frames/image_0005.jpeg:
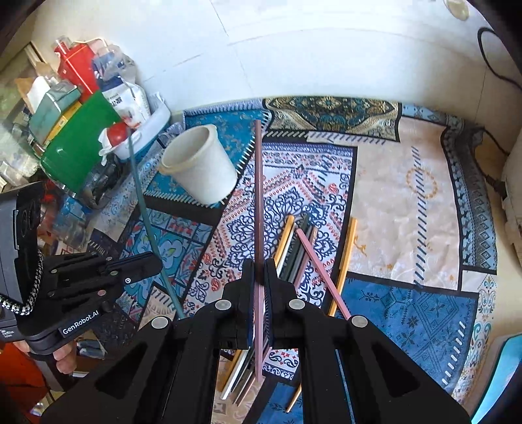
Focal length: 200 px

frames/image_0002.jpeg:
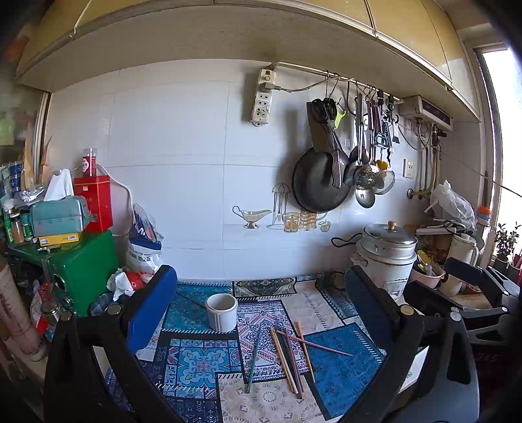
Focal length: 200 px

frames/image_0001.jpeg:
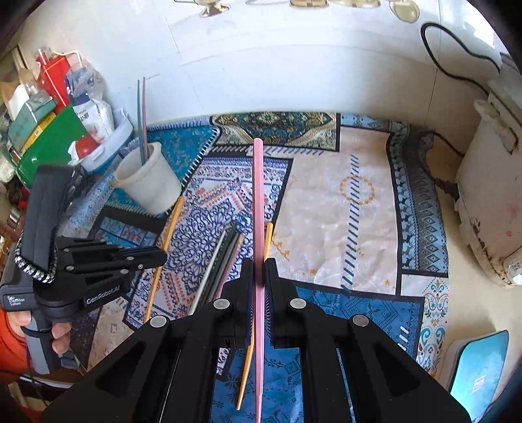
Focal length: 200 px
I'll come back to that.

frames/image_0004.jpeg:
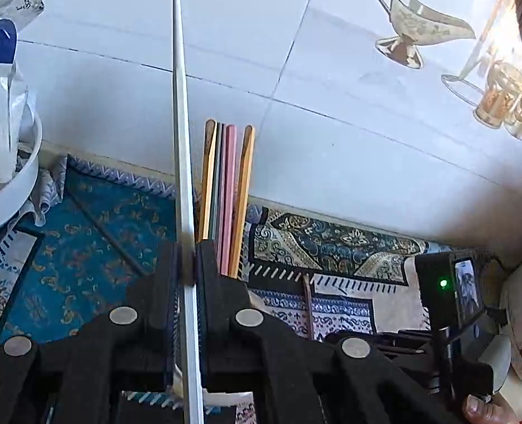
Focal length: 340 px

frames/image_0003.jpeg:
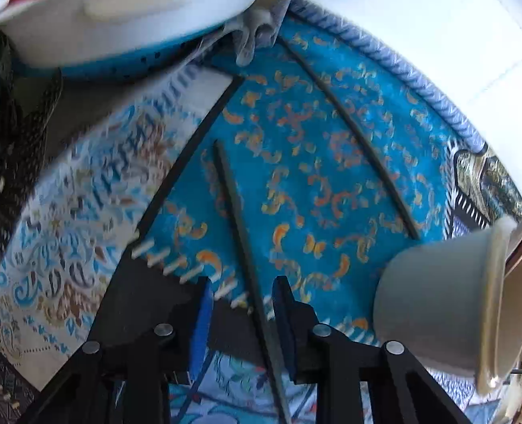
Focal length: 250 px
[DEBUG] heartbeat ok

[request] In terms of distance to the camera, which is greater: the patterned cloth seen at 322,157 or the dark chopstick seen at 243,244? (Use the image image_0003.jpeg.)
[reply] the patterned cloth
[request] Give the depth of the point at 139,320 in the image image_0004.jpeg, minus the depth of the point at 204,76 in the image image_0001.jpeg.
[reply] -23.6 centimeters
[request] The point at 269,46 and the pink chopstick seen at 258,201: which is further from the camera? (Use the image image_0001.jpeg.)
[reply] the point at 269,46
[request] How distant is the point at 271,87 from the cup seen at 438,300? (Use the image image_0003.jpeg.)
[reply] 17.8 centimeters
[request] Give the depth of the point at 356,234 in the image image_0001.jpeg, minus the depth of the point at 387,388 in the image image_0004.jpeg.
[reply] 16.6 centimeters
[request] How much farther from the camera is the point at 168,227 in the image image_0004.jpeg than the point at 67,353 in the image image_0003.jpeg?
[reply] 29.7 centimeters
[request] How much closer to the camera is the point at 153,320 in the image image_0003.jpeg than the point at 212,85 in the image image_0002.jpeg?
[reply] 45.8 centimeters
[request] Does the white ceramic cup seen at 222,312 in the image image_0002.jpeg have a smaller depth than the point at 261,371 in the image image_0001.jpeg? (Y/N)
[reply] N
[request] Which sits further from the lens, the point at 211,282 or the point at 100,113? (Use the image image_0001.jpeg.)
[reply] the point at 100,113
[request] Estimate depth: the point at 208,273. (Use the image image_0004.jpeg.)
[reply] 10.0 centimeters
